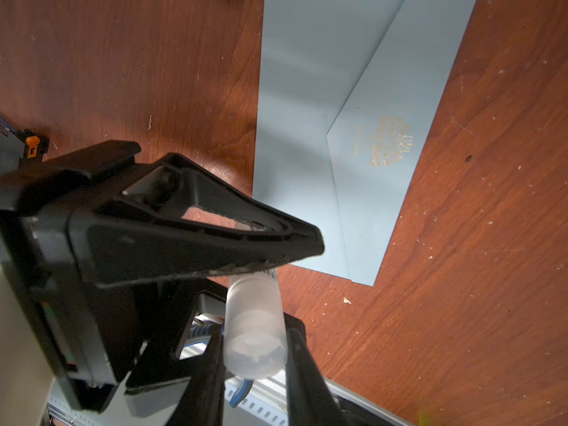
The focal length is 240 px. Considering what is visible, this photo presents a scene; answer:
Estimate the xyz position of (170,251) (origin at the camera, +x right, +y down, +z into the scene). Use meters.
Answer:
(-0.036, 0.011, 0.073)

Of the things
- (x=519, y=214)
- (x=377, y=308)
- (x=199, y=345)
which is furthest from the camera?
(x=199, y=345)

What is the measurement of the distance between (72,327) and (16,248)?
0.031m

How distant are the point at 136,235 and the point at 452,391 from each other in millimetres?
318

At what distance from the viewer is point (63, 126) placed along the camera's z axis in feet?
0.661

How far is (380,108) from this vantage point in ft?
0.521

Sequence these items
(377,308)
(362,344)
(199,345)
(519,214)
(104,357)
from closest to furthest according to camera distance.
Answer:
1. (104,357)
2. (519,214)
3. (377,308)
4. (362,344)
5. (199,345)

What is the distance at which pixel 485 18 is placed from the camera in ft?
0.449

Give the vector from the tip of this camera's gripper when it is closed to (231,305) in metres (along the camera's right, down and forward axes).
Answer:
(-0.009, -0.013, 0.003)

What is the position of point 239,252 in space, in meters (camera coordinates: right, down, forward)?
(-0.016, 0.013, 0.082)

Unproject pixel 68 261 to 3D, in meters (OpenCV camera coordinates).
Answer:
(-0.065, 0.014, 0.065)

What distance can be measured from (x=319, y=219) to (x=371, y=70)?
3.98 inches

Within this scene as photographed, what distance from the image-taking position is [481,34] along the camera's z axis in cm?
14.0

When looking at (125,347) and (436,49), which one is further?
(436,49)

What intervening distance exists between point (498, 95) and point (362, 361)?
23.7 centimetres

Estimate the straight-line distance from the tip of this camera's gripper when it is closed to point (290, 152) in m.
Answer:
0.126

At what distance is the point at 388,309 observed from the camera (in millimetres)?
227

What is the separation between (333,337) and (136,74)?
287 mm

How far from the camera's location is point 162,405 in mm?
101

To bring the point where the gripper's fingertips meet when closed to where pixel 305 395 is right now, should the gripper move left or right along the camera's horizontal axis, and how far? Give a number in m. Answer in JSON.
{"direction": "right", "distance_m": 0.018}

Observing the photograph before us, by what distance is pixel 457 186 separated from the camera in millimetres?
174

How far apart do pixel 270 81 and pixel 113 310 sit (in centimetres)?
15.2

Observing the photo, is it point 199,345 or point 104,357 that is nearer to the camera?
point 104,357

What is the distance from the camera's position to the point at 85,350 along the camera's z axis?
82 millimetres

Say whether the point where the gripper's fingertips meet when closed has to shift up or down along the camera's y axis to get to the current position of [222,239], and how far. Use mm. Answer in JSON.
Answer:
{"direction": "up", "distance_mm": 40}

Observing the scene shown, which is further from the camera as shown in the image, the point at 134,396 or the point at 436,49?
the point at 436,49

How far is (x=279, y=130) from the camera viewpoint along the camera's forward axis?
0.571ft
